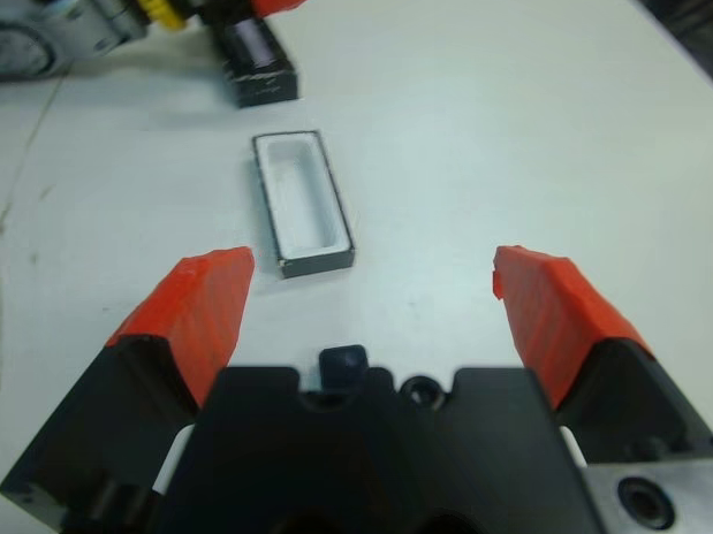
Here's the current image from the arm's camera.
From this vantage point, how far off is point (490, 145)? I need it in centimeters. Somewhere near 31 centimeters.
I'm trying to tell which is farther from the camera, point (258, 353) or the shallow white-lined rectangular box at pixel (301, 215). The shallow white-lined rectangular box at pixel (301, 215) sits farther back.
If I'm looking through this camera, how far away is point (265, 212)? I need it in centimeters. Roughly 25 centimeters from the viewpoint.
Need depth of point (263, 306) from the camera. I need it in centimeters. Roughly 21 centimeters from the viewpoint.
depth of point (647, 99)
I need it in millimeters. 388 millimeters, roughly.
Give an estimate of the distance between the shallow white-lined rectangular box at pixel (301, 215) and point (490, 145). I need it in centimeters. About 19 centimeters.
